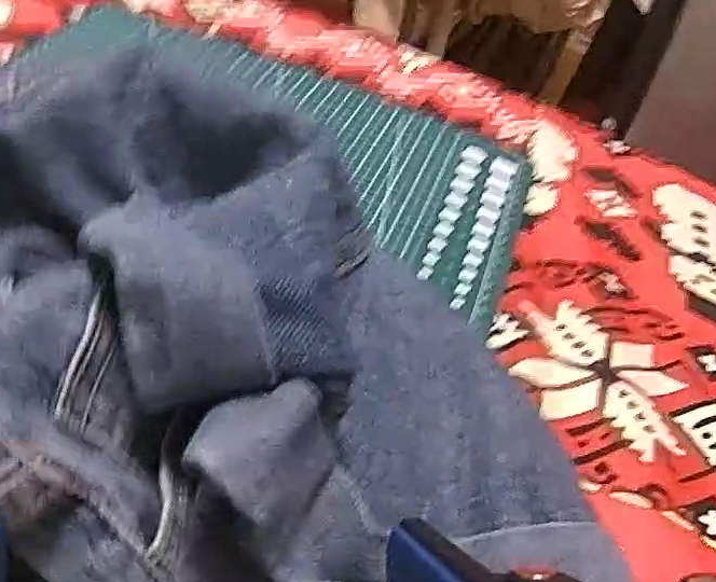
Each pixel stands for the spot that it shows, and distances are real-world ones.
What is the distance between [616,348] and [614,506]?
0.093 metres

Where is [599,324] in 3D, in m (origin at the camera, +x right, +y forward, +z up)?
(0.118, 0.378, -0.015)

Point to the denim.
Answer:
(65, 299)

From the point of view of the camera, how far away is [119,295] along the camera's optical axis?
189 mm

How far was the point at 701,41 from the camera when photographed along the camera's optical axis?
4.896ft

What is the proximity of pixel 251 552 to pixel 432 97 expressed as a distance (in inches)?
15.16

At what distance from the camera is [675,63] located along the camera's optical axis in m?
1.537

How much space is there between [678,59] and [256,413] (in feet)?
5.240

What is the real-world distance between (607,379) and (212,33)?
33.4 cm

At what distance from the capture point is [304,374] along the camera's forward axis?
0.209 meters

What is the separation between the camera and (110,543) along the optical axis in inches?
6.98

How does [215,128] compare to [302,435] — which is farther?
[215,128]

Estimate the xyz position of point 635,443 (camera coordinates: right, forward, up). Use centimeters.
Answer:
(12.0, 32.3, -6.2)

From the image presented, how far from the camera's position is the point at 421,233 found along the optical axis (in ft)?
1.283

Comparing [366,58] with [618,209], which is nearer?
[618,209]

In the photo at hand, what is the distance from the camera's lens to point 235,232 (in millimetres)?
216

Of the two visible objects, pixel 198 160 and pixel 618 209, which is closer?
pixel 198 160

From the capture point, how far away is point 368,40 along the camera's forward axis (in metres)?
0.561
